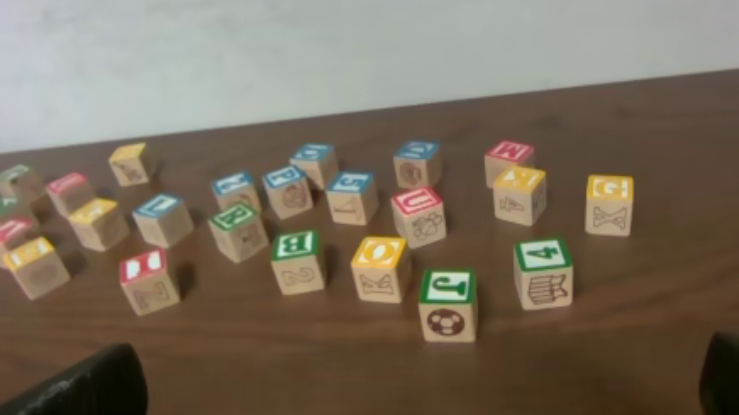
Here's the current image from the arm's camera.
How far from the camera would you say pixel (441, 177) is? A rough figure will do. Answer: 48 centimeters.
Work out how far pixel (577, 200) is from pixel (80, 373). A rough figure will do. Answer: 39 centimeters.
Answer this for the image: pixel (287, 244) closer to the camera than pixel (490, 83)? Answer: Yes.
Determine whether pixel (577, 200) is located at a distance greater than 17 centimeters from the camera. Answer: Yes.
